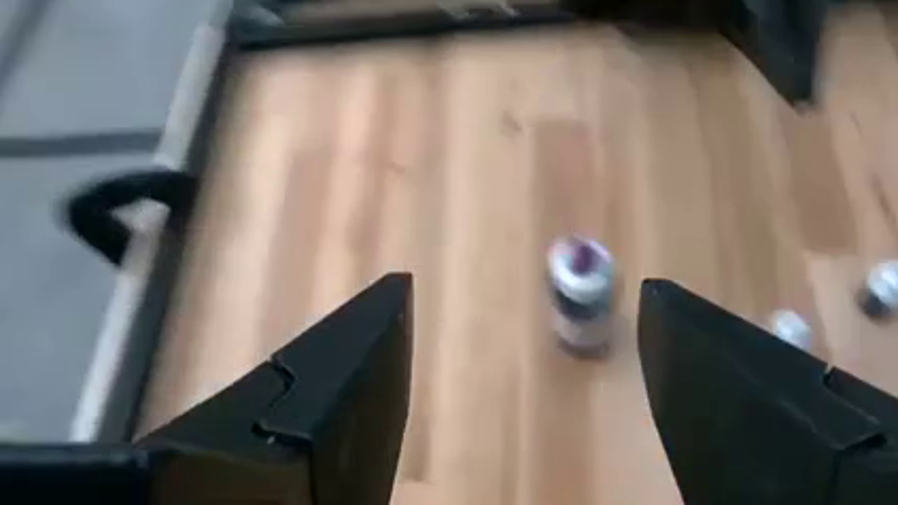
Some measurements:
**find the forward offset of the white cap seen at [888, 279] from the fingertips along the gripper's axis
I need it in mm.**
Around 231 millimeters

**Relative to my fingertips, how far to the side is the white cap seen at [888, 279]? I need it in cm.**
Right 20.9 centimeters

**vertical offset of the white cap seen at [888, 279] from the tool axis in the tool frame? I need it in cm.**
Down 11.2 centimeters

